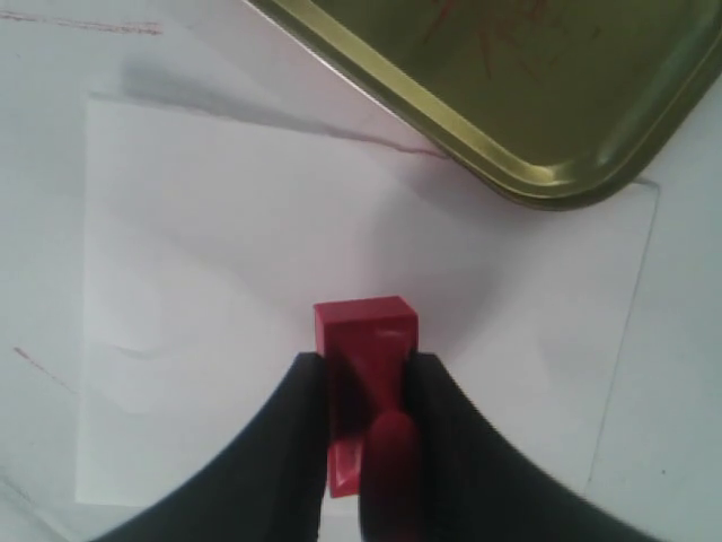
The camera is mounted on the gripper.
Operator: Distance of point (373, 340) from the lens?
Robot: 0.109 meters.
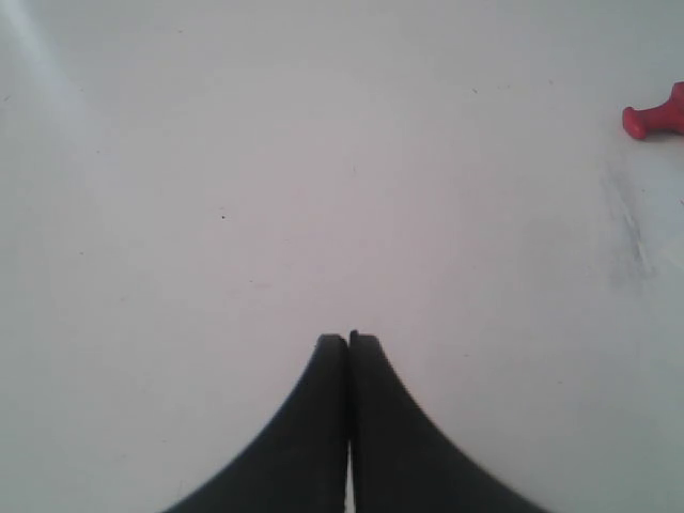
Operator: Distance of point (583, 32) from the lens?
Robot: 0.457 meters.
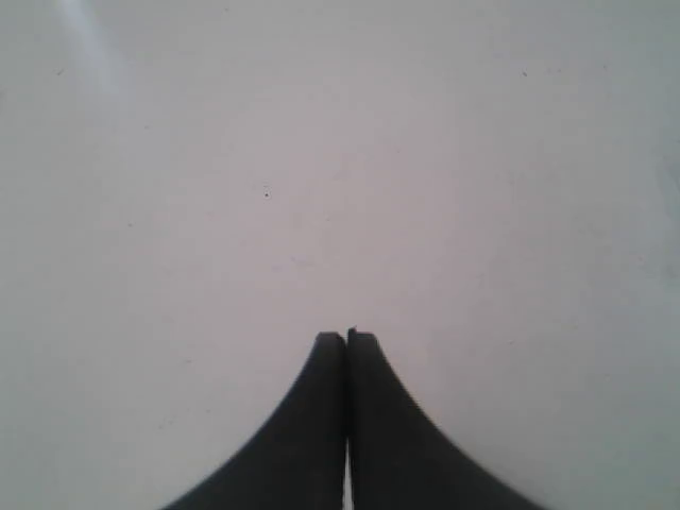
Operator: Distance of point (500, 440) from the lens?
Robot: 0.212 meters.
